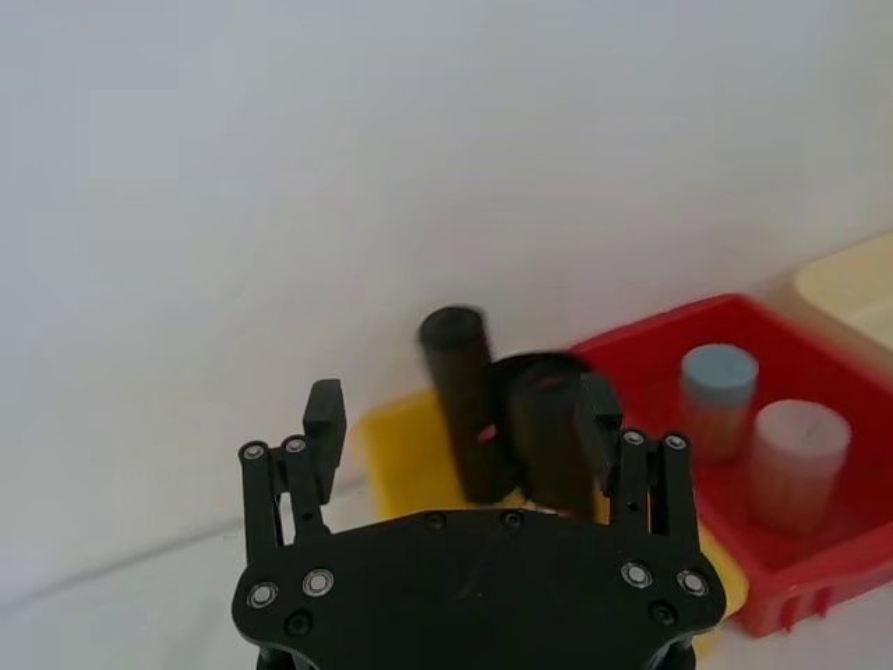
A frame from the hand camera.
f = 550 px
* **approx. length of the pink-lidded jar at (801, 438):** 9.0 centimetres
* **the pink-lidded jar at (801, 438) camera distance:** 33.8 centimetres
